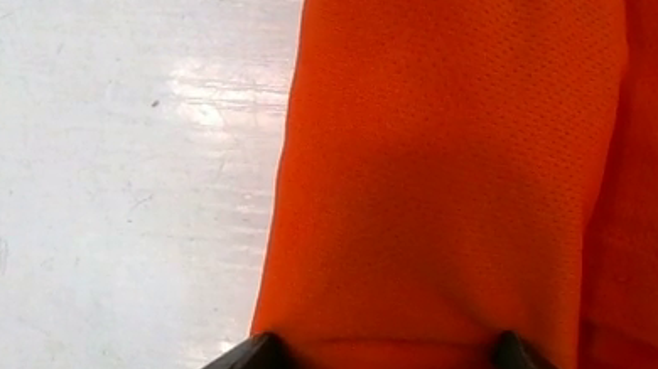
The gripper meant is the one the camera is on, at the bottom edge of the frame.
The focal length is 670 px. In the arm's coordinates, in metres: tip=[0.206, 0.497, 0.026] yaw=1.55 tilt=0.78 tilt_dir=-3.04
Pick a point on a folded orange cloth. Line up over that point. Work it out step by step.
Folded orange cloth: at (449, 176)
Where the gripper would land: (386, 355)
Error right in the picture: about 0.016 m
Error up in the picture: about 0.039 m
Picture right, in the arm's axes = (cos(yaw), sin(yaw)) = (cos(1.55), sin(1.55)) = (0.021, 1.000)
Picture up, in the arm's axes = (-sin(yaw), cos(yaw)) = (-1.000, 0.021)
Move = error right * picture right + error up * picture up = 0.016 * (0.021, 1.000) + 0.039 * (-1.000, 0.021) = (-0.039, 0.017) m
New position = tip + move = (0.206, 0.497) + (-0.039, 0.017) = (0.167, 0.514) m
Length of the move = sqrt((-0.039)^2 + 0.017^2) = 0.043 m
Lined up before the move (within 0.02 m)? 0.043 >= 0.02, so no
